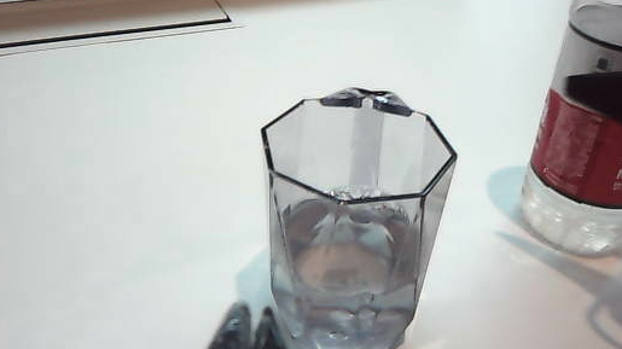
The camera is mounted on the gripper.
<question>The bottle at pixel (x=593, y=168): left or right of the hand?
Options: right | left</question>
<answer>right</answer>
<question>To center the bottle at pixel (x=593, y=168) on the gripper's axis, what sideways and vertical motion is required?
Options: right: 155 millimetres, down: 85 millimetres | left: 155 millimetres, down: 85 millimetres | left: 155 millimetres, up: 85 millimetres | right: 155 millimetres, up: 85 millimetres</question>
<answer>right: 155 millimetres, down: 85 millimetres</answer>
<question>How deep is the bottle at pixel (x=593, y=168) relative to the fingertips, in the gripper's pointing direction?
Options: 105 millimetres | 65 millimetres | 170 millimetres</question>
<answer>170 millimetres</answer>
